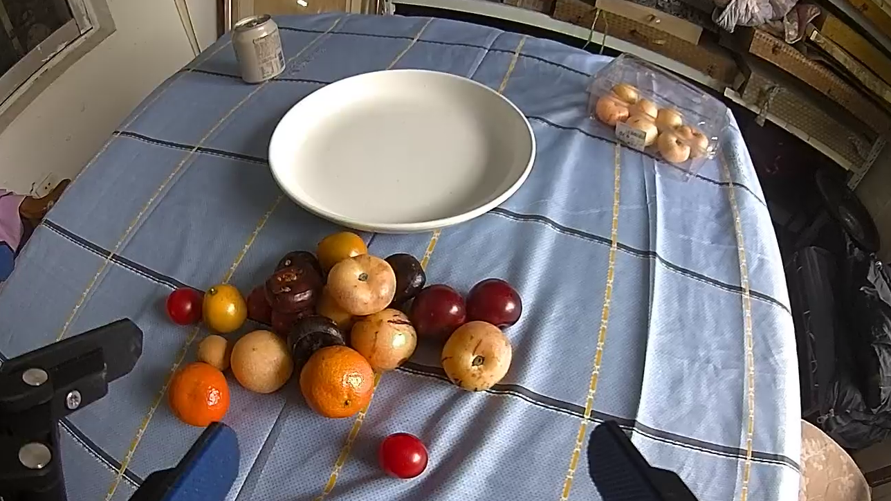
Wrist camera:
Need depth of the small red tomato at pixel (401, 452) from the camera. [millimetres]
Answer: about 250 mm
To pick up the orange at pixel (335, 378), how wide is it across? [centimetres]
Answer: about 4.6 cm
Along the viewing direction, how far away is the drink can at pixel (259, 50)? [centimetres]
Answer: about 45.8 cm
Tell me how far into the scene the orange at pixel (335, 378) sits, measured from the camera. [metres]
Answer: about 0.253 m
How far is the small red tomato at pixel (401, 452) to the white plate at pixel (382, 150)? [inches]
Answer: about 11.6 in
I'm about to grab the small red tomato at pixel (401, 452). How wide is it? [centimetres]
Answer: about 3.1 cm
